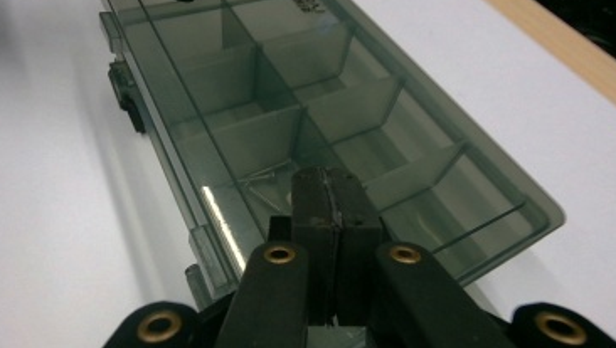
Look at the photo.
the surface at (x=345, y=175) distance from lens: 0.11 m
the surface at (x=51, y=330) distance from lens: 0.14 m
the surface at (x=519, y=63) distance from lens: 0.29 m
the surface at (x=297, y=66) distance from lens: 0.22 m
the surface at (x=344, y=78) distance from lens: 0.24 m
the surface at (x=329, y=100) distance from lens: 0.18 m
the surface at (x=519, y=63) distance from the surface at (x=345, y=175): 0.25 m
